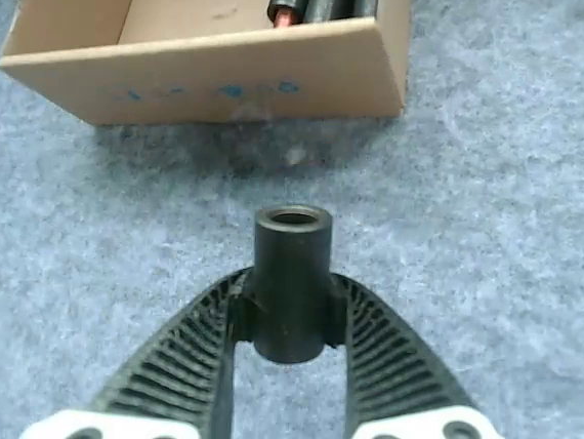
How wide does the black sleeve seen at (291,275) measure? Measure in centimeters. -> 2.1
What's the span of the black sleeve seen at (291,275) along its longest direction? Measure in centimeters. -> 3.7
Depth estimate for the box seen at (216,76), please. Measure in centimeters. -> 16.3
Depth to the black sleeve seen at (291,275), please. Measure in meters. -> 0.103
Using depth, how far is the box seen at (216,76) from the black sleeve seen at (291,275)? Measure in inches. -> 3.5
